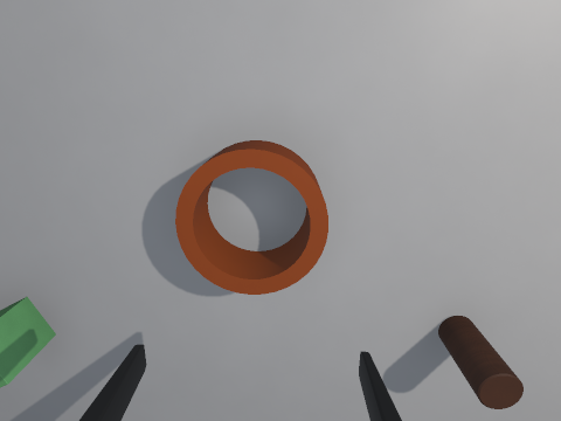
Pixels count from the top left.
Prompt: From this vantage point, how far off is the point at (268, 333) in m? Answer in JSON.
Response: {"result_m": 0.319}

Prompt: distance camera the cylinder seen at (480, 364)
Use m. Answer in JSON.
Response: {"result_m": 0.258}

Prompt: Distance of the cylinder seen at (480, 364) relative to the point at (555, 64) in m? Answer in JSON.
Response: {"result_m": 0.204}

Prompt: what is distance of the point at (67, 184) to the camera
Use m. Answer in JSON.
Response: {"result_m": 0.283}

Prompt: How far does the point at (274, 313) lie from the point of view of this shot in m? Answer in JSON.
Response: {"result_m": 0.313}

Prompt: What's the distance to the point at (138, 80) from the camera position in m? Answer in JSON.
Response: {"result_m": 0.260}

